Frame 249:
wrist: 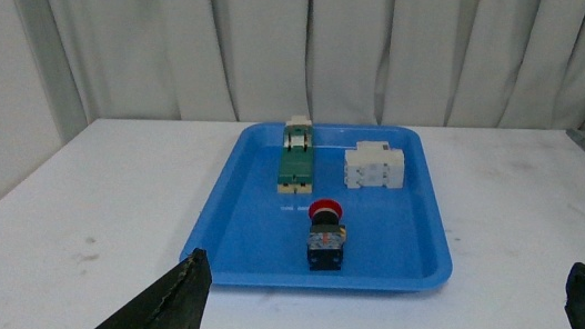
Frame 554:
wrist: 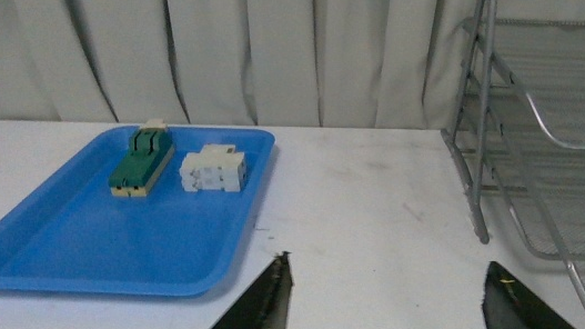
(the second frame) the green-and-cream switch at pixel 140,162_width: 5.3 cm.
